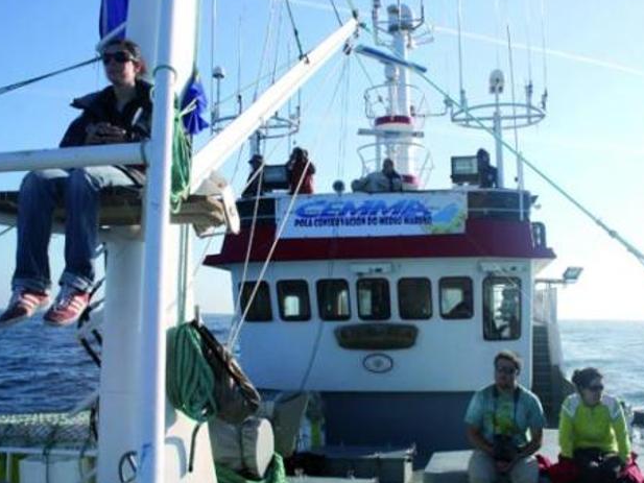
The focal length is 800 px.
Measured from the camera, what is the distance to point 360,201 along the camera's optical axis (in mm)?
12588

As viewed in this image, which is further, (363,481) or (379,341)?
(379,341)

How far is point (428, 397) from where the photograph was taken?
12395 mm

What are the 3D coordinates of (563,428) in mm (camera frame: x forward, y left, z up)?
(6687, -2035, -1578)

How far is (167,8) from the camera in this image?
10.1 ft

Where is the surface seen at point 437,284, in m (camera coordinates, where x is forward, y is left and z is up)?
(12.47, -1.81, -0.67)

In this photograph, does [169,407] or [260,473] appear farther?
[260,473]

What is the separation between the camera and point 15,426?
9363 millimetres

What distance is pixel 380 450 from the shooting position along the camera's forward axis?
10.4 metres

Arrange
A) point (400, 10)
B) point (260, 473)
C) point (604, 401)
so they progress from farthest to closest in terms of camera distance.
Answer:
point (400, 10), point (604, 401), point (260, 473)

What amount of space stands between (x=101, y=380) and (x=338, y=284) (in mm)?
8730

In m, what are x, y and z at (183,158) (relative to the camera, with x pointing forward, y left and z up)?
(3.33, 0.57, 0.35)

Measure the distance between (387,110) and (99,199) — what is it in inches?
484

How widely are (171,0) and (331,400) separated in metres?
10.3

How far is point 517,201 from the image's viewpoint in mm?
12564

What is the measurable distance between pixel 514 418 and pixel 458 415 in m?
5.54

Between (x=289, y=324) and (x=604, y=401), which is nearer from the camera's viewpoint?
(x=604, y=401)

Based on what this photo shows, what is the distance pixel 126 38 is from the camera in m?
4.25

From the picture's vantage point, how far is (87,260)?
349 centimetres

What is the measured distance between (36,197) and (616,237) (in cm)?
318

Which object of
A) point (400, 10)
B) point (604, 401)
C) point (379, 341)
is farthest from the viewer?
point (400, 10)

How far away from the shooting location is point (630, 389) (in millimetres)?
32639

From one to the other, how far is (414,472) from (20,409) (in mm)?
18544
